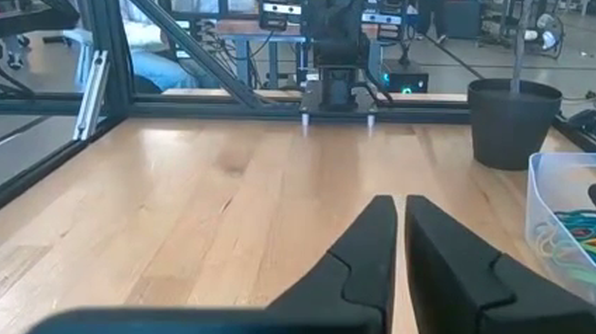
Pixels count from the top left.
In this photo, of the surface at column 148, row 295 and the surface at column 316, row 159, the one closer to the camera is the surface at column 148, row 295.
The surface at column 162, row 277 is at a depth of 391 millimeters.
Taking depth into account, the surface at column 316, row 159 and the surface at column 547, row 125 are 302 millimeters apart.
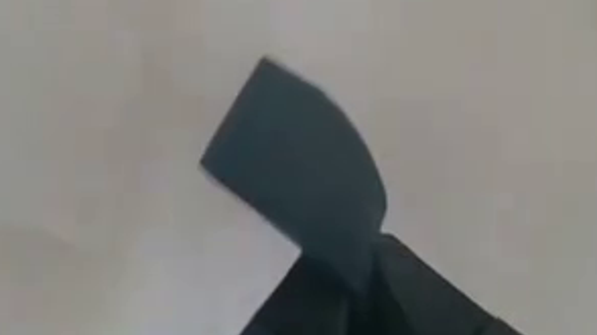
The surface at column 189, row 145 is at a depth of 152 millimeters.
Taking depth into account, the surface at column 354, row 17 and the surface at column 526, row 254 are 74 millimeters apart.
